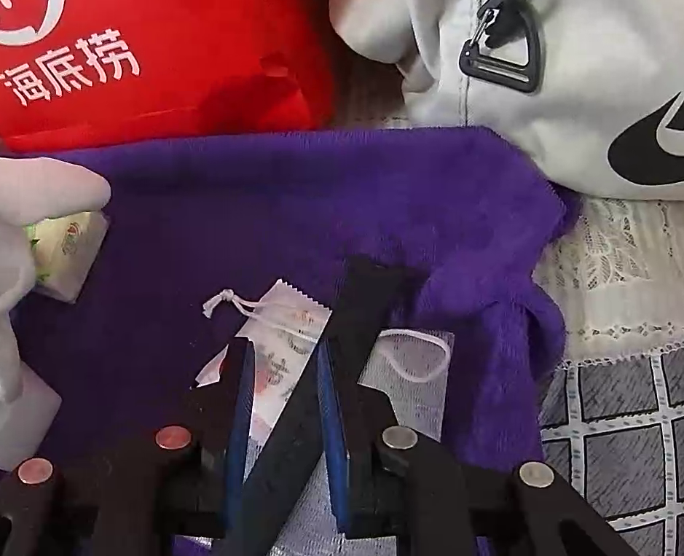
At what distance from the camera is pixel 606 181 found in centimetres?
17.1

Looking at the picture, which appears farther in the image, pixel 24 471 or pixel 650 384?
pixel 650 384

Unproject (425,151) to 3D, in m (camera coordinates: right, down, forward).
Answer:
(0.035, -0.051, 0.178)

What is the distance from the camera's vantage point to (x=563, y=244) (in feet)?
0.606

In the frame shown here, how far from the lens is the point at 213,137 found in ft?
0.660

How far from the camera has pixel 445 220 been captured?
173mm

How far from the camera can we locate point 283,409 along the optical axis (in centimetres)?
16.2

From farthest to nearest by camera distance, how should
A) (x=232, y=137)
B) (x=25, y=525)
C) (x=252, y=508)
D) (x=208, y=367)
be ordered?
(x=232, y=137)
(x=208, y=367)
(x=252, y=508)
(x=25, y=525)

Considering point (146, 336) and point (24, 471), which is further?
point (146, 336)

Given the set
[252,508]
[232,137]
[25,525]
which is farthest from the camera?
[232,137]

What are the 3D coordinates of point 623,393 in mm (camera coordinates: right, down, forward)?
(112, 47, 147)

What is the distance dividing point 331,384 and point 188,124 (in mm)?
159

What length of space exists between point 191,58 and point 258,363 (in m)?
0.131

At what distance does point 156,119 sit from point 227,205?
0.189ft

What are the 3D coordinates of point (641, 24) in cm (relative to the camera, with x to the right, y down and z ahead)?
(10.9, -8.3, 11.2)

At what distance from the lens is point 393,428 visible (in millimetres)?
87

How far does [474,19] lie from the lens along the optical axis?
0.145 m

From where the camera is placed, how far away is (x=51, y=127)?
0.690 ft

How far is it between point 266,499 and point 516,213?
0.135 m

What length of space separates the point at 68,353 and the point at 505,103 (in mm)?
234

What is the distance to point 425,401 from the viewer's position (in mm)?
154

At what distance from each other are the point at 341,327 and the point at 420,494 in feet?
0.350

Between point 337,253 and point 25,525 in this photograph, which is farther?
point 337,253
